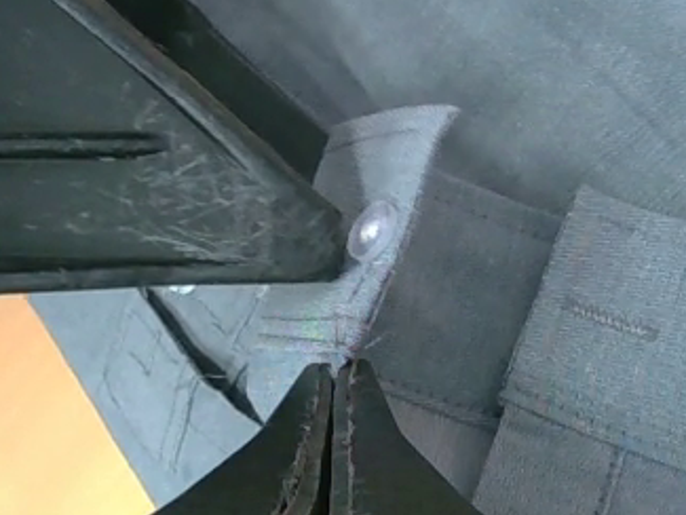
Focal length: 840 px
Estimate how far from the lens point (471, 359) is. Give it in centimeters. 17.6 cm.
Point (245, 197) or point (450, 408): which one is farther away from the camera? Point (450, 408).
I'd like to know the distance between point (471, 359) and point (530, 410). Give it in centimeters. 1.6 cm.
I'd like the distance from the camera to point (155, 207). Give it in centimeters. 14.9 cm.
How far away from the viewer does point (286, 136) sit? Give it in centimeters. 21.2 cm.
